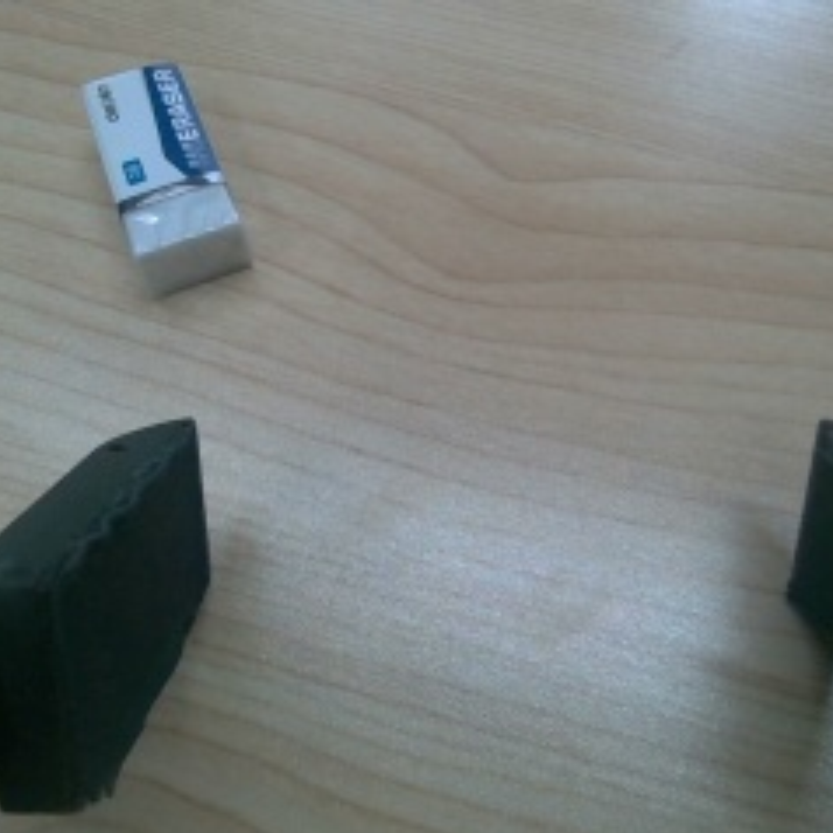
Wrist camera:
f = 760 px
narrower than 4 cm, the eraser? yes
